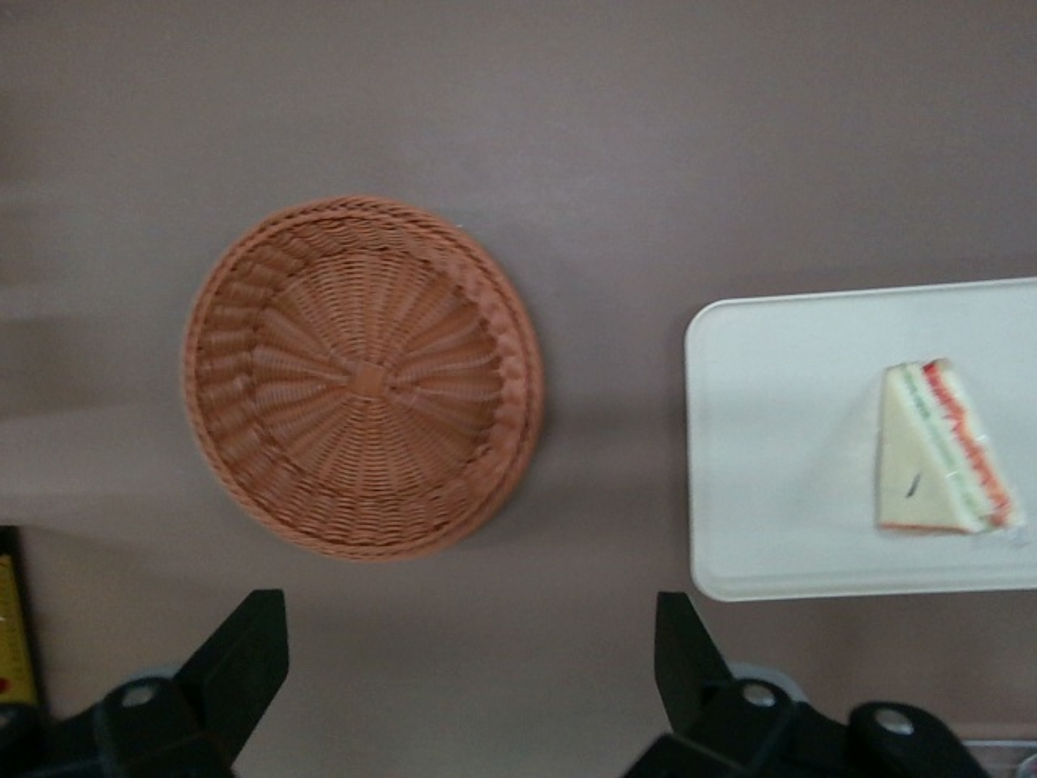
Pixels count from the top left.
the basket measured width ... 290 mm
